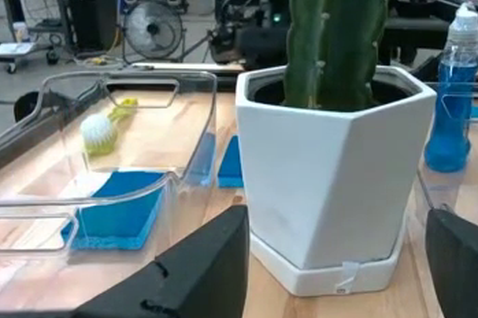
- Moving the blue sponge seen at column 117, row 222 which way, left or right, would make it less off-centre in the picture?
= right
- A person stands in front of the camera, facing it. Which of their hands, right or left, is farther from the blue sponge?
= left
